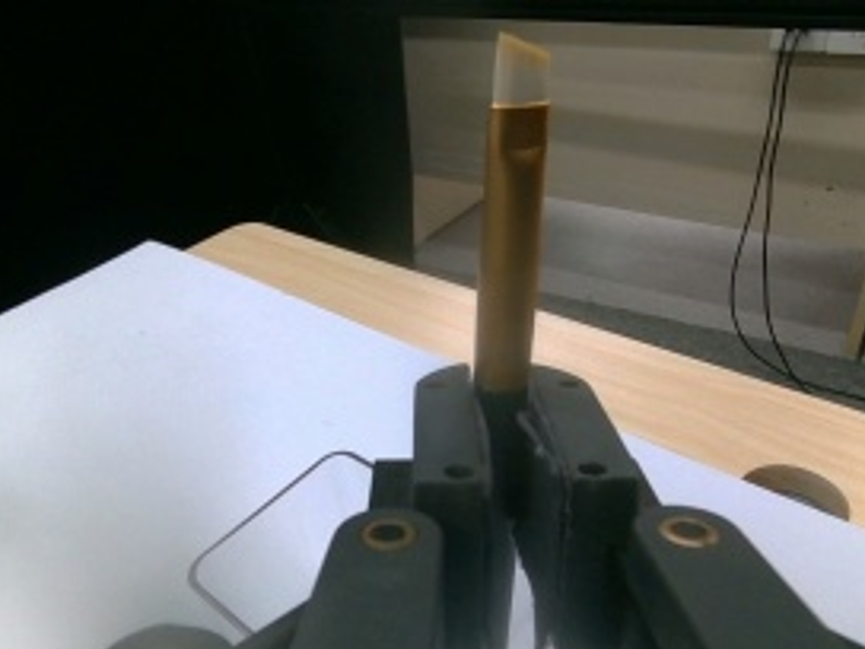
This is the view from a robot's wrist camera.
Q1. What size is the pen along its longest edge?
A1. 46 mm.

